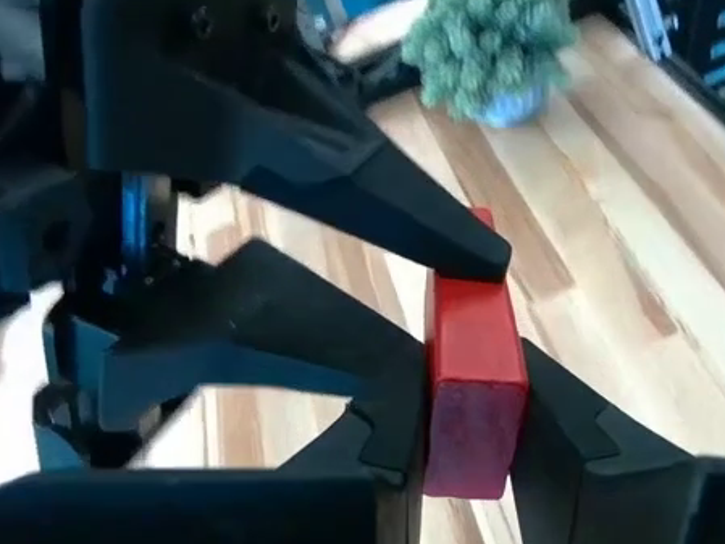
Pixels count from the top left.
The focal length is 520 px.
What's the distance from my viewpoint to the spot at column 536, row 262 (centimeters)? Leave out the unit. 40.8
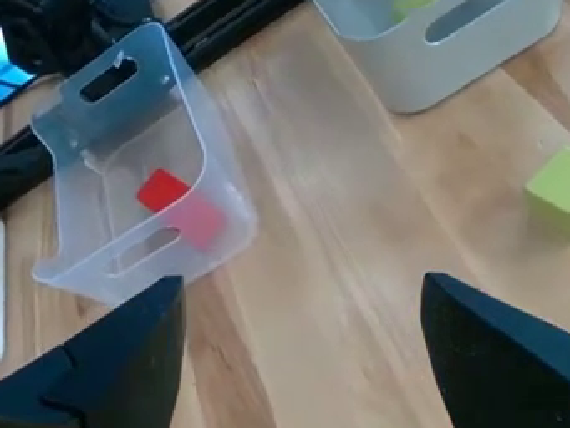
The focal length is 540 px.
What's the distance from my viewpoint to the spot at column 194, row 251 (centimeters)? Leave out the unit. 35.4
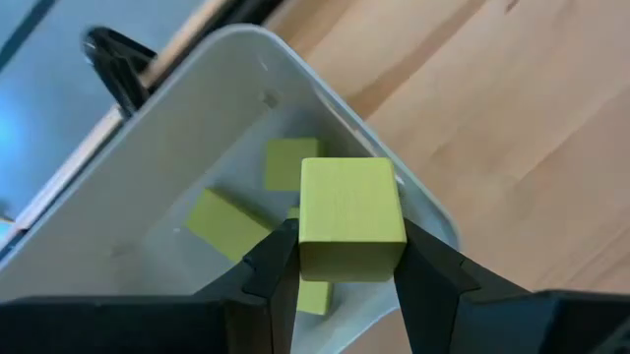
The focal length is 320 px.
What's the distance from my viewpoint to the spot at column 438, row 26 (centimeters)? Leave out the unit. 19.0
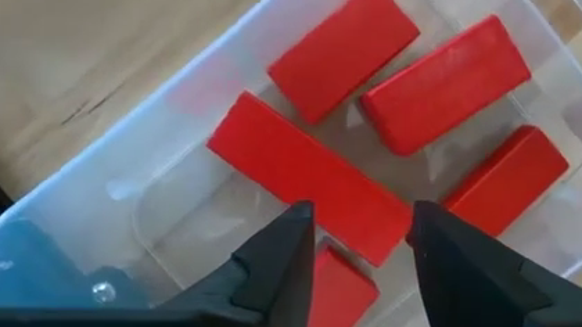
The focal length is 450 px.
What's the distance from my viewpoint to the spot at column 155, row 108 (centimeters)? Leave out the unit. 20.3
